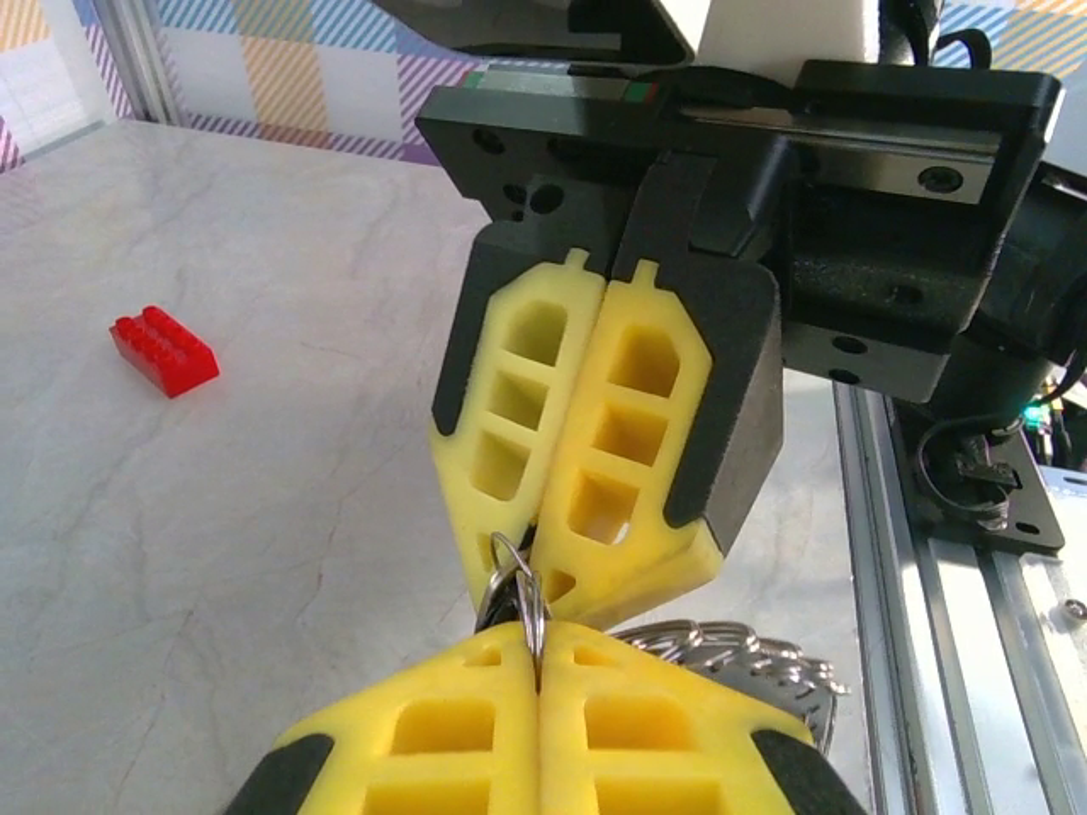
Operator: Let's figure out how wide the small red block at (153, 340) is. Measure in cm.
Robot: My estimate is 3.4 centimeters.
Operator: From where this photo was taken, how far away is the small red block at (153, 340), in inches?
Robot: It's roughly 15.1 inches from the lens.
